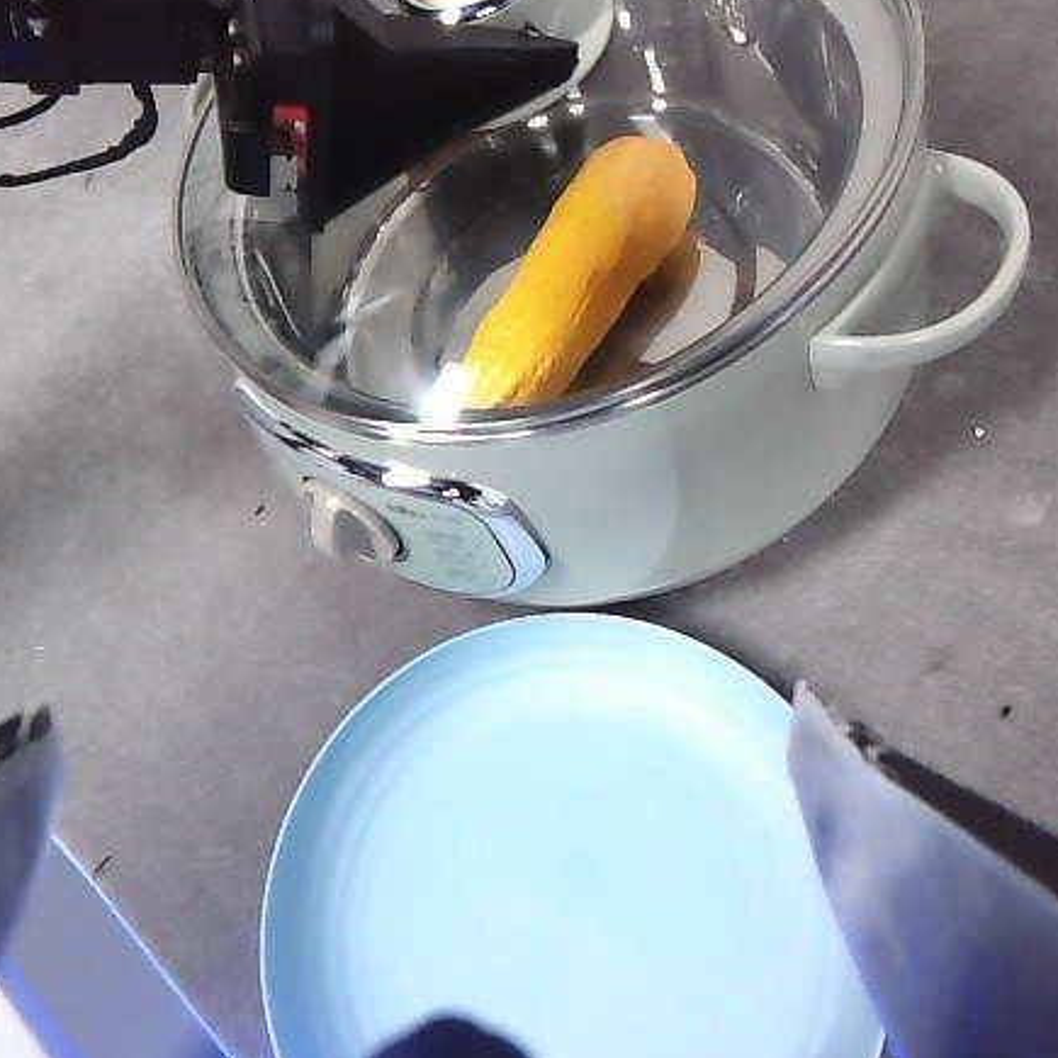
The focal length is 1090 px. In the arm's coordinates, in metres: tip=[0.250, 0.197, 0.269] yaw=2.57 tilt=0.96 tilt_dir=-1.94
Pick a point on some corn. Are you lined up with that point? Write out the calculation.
Corn: pixel (582, 273)
Spot straight below the gripper: (645, 1025)
Error right in the image: about 0.009 m (measured in the arm's xy plane; from this camera angle, the point appears left of the landing spot)
Error up in the image: about 0.226 m
Image right, in the arm's axes = (cos(yaw), sin(yaw)) = (cos(2.57), sin(2.57)) = (-0.841, 0.541)
Image up, in the arm's axes = (-sin(yaw), cos(yaw)) = (-0.541, -0.841)
Move = error right * image right + error up * image up = 0.009 * (-0.841, 0.541) + 0.226 * (-0.541, -0.841) = (-0.130, -0.185) m
Goal = tip + move = (0.250, 0.197) + (-0.130, -0.185) = (0.120, 0.012) m
Length of the move = sqrt((-0.130)^2 + (-0.185)^2) = 0.226 m
Lined up (within 0.02 m)? 0.226 >= 0.02, so no
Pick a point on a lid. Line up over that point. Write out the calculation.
Lid: pixel (706, 91)
Spot straight below the gripper: (645, 1025)
Error right in the image: about 0.061 m
Error up in the image: about 0.312 m
Image right, in the arm's axes = (cos(yaw), sin(yaw)) = (cos(2.57), sin(2.57)) = (-0.841, 0.541)
Image up, in the arm's axes = (-sin(yaw), cos(yaw)) = (-0.541, -0.841)
Move = error right * image right + error up * image up = 0.061 * (-0.841, 0.541) + 0.312 * (-0.541, -0.841) = (-0.220, -0.229) m
Goal = tip + move = (0.250, 0.197) + (-0.220, -0.229) = (0.030, -0.032) m
Length of the move = sqrt((-0.220)^2 + (-0.229)^2) = 0.318 m
Lined up already (within 0.02 m)? 0.318 >= 0.02, so no
